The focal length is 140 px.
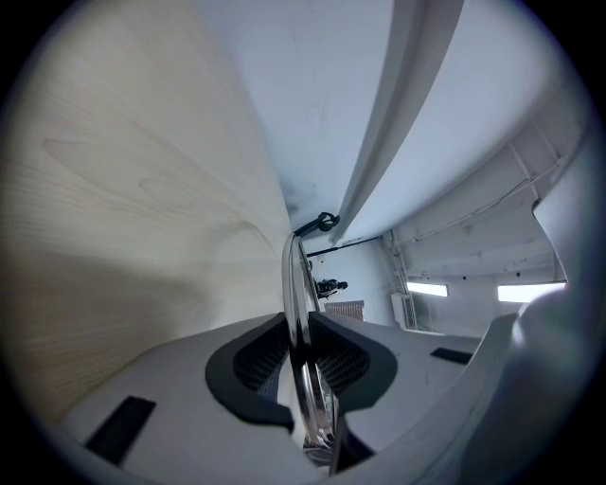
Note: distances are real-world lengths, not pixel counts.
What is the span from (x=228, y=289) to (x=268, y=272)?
0.133m

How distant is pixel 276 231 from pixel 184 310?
34.6 centimetres

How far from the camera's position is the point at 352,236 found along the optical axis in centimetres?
288.4

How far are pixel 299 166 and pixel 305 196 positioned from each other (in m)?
0.438

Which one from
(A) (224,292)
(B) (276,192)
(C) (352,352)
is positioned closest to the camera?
(C) (352,352)

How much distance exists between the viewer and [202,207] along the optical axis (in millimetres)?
109

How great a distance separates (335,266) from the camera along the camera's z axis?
4.018 metres

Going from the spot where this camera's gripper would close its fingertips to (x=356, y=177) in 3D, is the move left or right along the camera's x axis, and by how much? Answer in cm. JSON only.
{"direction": "right", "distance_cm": 49.7}

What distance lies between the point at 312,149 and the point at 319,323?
940 millimetres

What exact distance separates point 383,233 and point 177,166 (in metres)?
4.417

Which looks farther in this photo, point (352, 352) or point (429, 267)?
point (429, 267)

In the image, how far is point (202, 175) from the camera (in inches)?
4.50

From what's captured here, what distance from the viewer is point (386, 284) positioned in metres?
3.818

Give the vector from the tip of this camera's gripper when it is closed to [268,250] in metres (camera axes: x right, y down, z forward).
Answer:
(-0.075, -0.032, 0.178)

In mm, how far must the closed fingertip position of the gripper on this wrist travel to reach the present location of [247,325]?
52

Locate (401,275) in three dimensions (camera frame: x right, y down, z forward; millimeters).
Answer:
(2680, 945, 3322)

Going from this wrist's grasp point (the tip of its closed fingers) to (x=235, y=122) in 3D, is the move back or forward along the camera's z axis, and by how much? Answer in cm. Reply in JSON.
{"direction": "forward", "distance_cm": 11.6}

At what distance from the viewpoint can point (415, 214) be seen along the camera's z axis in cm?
247.1

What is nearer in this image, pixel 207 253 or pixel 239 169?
pixel 207 253

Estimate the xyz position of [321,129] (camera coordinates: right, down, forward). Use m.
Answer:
(0.111, -0.603, 0.658)

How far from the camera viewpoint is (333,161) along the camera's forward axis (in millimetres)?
940

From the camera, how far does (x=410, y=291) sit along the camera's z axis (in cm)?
302.8

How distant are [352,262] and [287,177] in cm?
357.8

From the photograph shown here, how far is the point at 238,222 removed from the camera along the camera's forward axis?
176mm

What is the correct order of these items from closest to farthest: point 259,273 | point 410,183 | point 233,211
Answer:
point 233,211
point 259,273
point 410,183

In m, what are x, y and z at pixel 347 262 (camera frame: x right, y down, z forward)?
(1.335, 0.665, 4.014)

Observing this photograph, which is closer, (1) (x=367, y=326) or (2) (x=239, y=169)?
(1) (x=367, y=326)
